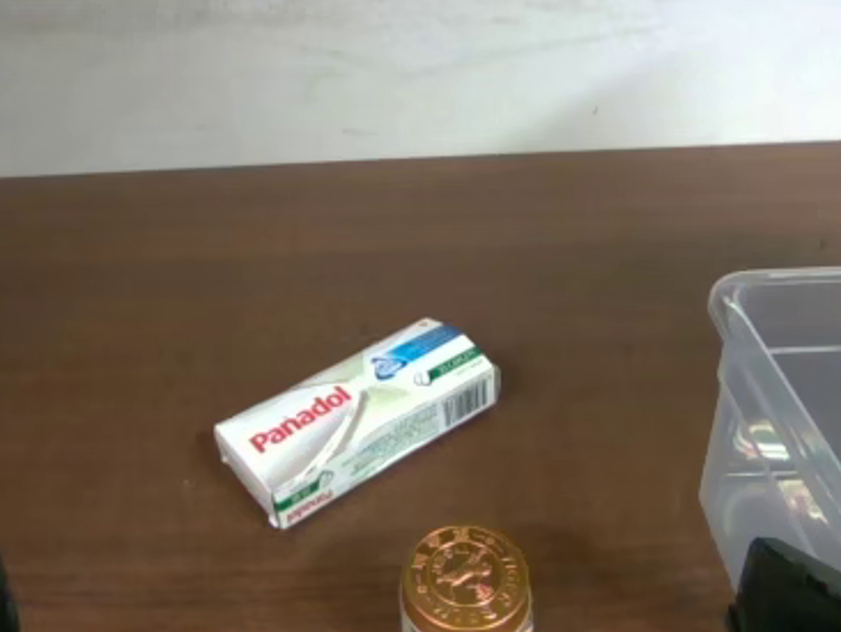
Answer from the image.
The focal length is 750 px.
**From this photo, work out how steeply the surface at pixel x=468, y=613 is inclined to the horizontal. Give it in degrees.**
approx. 20 deg

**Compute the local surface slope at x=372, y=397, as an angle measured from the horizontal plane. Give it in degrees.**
approx. 16 deg

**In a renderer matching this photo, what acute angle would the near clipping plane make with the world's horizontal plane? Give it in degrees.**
approx. 55 deg

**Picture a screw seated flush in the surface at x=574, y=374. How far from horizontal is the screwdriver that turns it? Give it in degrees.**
approx. 90 deg

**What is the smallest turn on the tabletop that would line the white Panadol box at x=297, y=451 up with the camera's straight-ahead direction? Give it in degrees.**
approx. 52 deg

